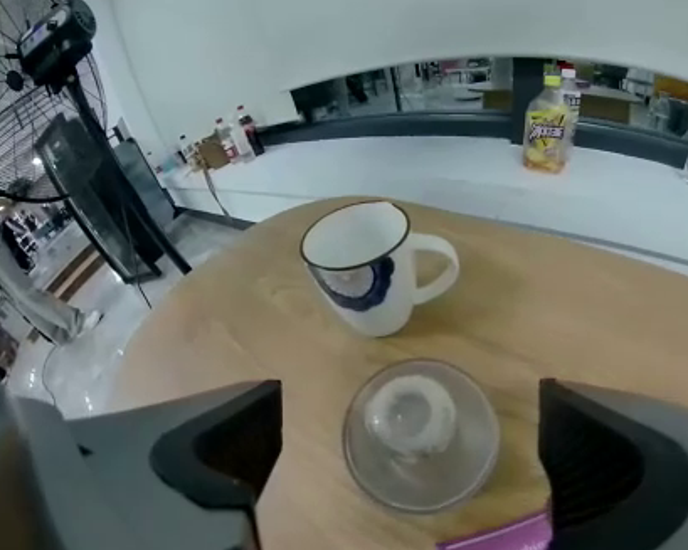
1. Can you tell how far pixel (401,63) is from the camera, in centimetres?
53.5
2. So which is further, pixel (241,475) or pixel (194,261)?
pixel (194,261)
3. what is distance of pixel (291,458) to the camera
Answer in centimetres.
16.7
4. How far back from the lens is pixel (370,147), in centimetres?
79.0
